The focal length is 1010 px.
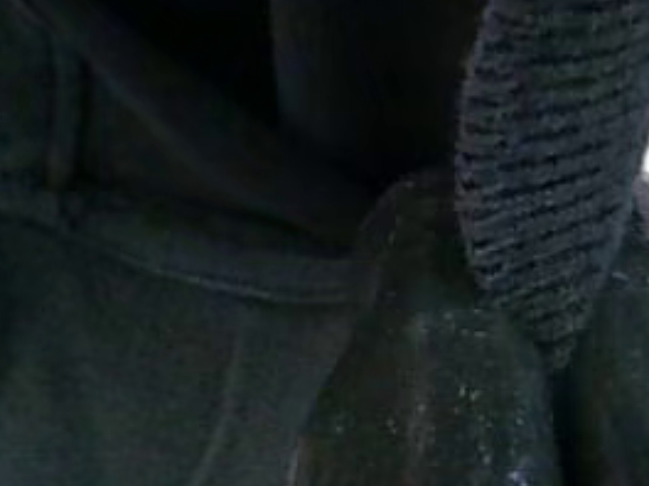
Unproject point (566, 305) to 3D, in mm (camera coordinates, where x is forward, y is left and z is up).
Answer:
(65, -16, -4)

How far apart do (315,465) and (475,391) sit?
1.1cm

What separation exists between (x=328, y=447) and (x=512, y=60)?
26 mm

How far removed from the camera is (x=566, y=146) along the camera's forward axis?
60 mm

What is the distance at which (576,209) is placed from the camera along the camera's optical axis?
0.204 ft

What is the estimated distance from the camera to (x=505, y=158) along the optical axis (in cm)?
6.1

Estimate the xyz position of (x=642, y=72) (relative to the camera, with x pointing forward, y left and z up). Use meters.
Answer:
(0.058, -0.020, 0.010)

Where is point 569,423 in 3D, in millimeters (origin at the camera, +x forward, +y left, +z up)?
(62, -15, -11)

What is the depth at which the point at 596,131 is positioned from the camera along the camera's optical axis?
0.196 ft

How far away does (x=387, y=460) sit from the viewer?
0.058 meters

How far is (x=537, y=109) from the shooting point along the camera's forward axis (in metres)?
0.059

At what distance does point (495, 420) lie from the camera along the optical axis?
5.8 cm

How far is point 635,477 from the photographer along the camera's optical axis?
0.188 ft

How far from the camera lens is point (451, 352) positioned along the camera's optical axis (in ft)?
0.199
